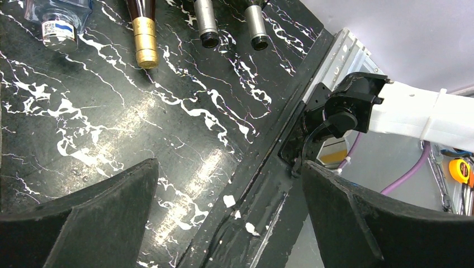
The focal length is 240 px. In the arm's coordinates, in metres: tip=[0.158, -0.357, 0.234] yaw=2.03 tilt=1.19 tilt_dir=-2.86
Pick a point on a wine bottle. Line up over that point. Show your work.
Wine bottle: pixel (148, 41)
Going straight down, the gripper lands at: (165, 186)
Gap right in the image ≈ -0.048 m
Gap up in the image ≈ 0.185 m
Image right, in the arm's axes = (cos(yaw), sin(yaw)) = (cos(2.03), sin(2.03)) = (-0.443, 0.896)
Image up, in the arm's axes = (-sin(yaw), cos(yaw)) = (-0.896, -0.443)
Move = gap right * image right + gap up * image up = -0.048 * (-0.443, 0.896) + 0.185 * (-0.896, -0.443) = (-0.144, -0.125) m
New position = tip + move = (0.158, -0.357) + (-0.144, -0.125) = (0.014, -0.482) m
Length of the move = sqrt((-0.144)^2 + (-0.125)^2) = 0.191 m
Lined up before moving (within 0.02 m)? 0.191 >= 0.02, so no
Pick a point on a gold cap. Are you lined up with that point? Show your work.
Gold cap: pixel (143, 23)
Going straight down, the gripper lands at: (165, 186)
Gap right in the image ≈ -0.056 m
Gap up in the image ≈ 0.209 m
Image right, in the arm's axes = (cos(yaw), sin(yaw)) = (cos(2.03), sin(2.03)) = (-0.443, 0.896)
Image up, in the arm's axes = (-sin(yaw), cos(yaw)) = (-0.896, -0.443)
Move = gap right * image right + gap up * image up = -0.056 * (-0.443, 0.896) + 0.209 * (-0.896, -0.443) = (-0.162, -0.143) m
New position = tip + move = (0.158, -0.357) + (-0.162, -0.143) = (-0.004, -0.500) m
Length of the move = sqrt((-0.162)^2 + (-0.143)^2) = 0.216 m
Lined up (within 0.02 m)? 0.216 >= 0.02, so no
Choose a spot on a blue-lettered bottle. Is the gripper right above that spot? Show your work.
Blue-lettered bottle: pixel (61, 15)
Going straight down, the gripper lands at: (165, 186)
Gap right in the image ≈ -0.143 m
Gap up in the image ≈ 0.179 m
Image right, in the arm's axes = (cos(yaw), sin(yaw)) = (cos(2.03), sin(2.03)) = (-0.443, 0.896)
Image up, in the arm's axes = (-sin(yaw), cos(yaw)) = (-0.896, -0.443)
Move = gap right * image right + gap up * image up = -0.143 * (-0.443, 0.896) + 0.179 * (-0.896, -0.443) = (-0.097, -0.207) m
New position = tip + move = (0.158, -0.357) + (-0.097, -0.207) = (0.061, -0.564) m
Length of the move = sqrt((-0.097)^2 + (-0.207)^2) = 0.229 m
Lined up (within 0.02 m)? 0.229 >= 0.02, so no
